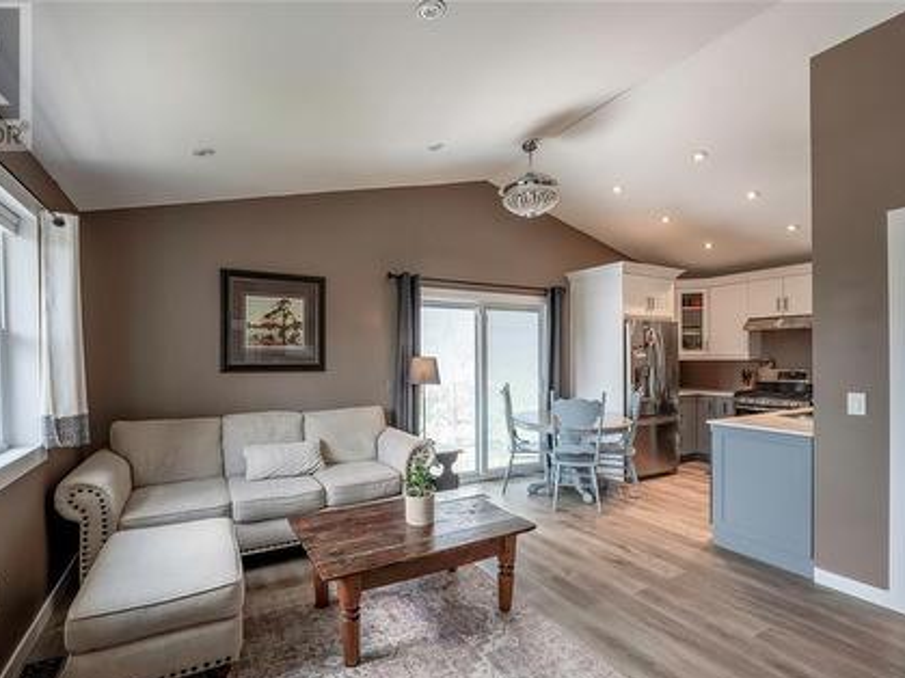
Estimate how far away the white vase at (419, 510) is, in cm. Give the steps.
Edge pixels: (419, 495), (419, 527)
True span ≈ 17.2 cm
Apparent span = 527 − 495 = 32 px
Focal length ≈ 460 px
Depth = focal length × true span ÷ apparent span = 460 × 17.2 ÷ 32 = 247.2 cm
